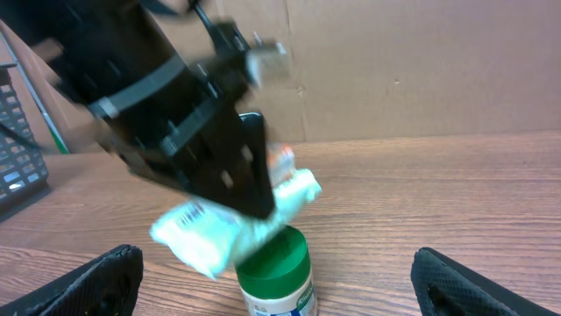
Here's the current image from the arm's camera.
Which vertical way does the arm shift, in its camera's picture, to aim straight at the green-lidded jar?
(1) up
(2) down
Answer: 2
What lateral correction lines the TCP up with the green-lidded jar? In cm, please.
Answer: 0.2 cm to the left
